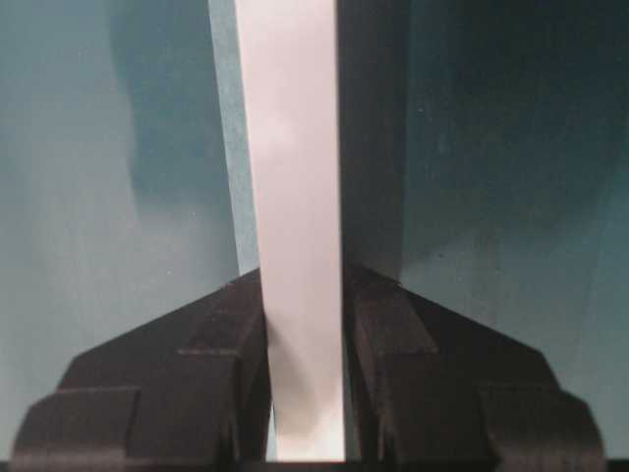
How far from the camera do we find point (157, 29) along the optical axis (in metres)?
0.140

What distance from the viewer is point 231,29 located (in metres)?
0.139

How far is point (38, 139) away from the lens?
15.3 centimetres

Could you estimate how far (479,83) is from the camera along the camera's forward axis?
0.144 metres

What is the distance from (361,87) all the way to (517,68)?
0.035m

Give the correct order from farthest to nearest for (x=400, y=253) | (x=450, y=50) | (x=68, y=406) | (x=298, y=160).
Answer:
(x=400, y=253) > (x=450, y=50) > (x=298, y=160) > (x=68, y=406)

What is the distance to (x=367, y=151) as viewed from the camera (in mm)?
152

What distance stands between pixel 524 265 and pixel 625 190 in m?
0.030

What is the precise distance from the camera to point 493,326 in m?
0.175

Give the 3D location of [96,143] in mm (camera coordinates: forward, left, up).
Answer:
(153, 51, 25)

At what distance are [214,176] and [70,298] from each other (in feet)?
0.184

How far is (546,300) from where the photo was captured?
17.1 cm

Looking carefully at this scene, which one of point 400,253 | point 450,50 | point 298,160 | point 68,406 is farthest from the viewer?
point 400,253

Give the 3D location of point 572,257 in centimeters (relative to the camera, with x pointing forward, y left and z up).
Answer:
(16.4, -6.7, -0.3)

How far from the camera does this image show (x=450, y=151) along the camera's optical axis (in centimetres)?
15.2

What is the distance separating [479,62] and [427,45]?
0.041 ft

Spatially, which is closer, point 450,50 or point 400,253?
point 450,50

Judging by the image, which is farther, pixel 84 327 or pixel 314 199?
pixel 84 327

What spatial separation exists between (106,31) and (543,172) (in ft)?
0.349

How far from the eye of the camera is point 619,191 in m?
0.155

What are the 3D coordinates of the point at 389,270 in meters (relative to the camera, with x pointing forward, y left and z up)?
(0.169, -0.021, -0.007)

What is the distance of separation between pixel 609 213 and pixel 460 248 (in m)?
0.037
